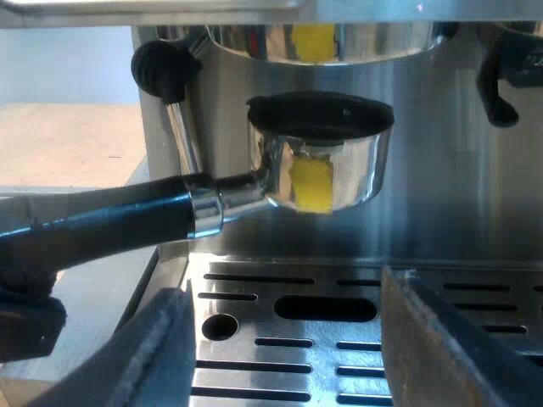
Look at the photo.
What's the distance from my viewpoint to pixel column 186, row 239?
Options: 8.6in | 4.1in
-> 8.6in
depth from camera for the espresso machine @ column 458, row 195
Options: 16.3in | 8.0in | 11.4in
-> 11.4in
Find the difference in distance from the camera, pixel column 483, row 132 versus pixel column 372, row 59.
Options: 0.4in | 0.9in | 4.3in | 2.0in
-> 4.3in
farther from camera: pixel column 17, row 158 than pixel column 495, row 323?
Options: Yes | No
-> Yes
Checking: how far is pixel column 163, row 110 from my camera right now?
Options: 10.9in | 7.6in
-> 10.9in
